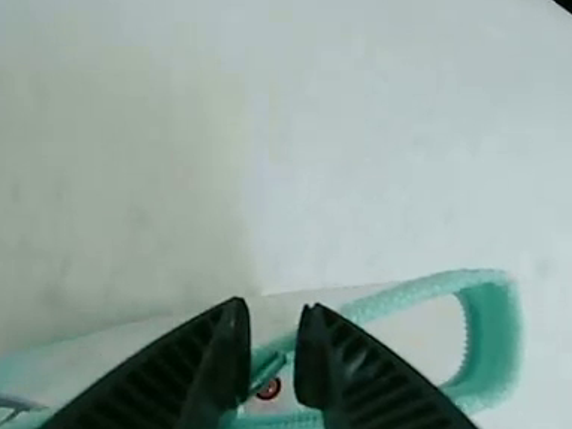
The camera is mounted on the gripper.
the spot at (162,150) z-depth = 33.4 centimetres.
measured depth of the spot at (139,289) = 31.8 centimetres.
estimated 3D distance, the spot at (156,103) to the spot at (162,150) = 2.4 centimetres.
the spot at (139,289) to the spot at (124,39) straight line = 12.7 centimetres.
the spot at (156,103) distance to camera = 33.9 centimetres.
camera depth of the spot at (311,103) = 35.6 centimetres.
